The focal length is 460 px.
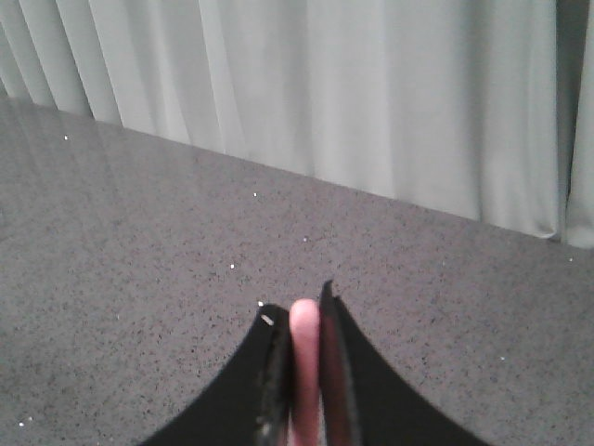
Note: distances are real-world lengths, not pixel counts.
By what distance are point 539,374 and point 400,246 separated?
0.201 meters

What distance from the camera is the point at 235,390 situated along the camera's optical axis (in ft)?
0.248

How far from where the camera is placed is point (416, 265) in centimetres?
51.4

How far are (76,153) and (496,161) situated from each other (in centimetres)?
71.4

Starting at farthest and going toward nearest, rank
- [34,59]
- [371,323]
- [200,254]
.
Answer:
[34,59] > [200,254] > [371,323]

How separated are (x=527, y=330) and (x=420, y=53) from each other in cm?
30.9

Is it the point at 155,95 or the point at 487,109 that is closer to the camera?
the point at 487,109

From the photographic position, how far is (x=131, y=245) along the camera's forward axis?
23.11 inches

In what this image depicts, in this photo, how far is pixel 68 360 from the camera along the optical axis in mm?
437

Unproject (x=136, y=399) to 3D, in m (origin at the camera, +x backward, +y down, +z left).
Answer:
(-0.394, 0.159, 0.134)

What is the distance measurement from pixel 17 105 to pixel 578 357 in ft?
4.112

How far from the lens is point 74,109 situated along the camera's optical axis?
3.447ft

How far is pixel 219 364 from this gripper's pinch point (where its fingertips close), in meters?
0.327

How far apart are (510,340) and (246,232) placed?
32.4cm

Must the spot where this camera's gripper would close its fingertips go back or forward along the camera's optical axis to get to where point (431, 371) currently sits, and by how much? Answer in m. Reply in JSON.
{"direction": "forward", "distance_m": 0.278}

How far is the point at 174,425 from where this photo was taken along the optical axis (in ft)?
0.220

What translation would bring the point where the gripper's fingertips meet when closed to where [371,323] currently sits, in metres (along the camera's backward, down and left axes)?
(-0.329, 0.076, -0.072)

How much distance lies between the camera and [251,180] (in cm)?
71.2

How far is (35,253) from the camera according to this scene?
58.9cm

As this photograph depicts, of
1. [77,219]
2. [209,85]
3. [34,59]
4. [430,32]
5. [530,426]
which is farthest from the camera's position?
[34,59]

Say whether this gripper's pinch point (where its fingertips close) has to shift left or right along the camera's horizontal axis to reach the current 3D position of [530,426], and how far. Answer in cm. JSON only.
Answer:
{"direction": "right", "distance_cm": 17.5}

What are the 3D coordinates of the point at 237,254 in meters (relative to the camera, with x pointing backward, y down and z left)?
(-0.555, 0.051, 0.069)

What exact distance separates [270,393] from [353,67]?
56.6 centimetres

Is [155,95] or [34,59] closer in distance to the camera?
[155,95]

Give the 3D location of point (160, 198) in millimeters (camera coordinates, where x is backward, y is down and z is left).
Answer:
(-688, -21, 201)

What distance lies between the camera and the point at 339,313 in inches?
4.09

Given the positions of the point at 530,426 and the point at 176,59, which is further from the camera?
the point at 176,59
